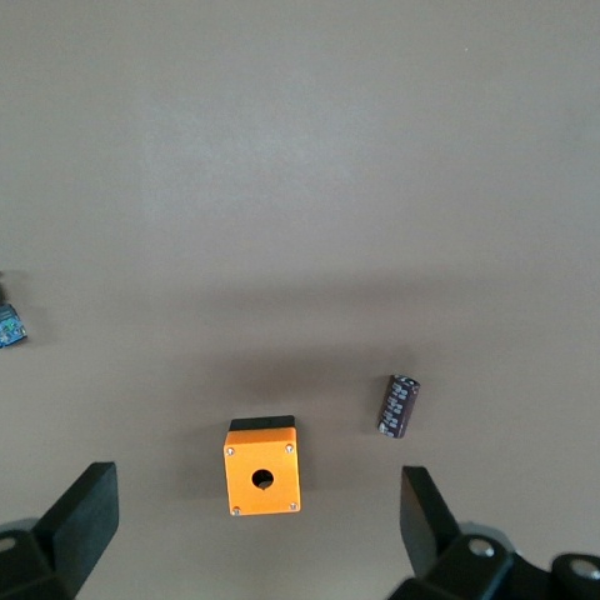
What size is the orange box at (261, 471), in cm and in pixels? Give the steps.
True span ≈ 9.7 cm
Edges: (259, 418), (264, 514)
Span in the image = sqrt((264 - 259)^2 + (514 - 418)^2) = 96 px
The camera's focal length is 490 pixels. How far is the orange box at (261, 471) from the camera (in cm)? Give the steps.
Distance = focal length * true span / span in the image = 490 * 9.7 / 96 = 49.5 cm
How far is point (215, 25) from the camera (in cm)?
45.9
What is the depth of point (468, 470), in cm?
55.6
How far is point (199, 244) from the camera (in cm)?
49.9
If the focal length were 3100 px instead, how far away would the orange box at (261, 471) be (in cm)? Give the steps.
Distance = focal length * true span / span in the image = 3100 * 9.7 / 96 = 313.2 cm
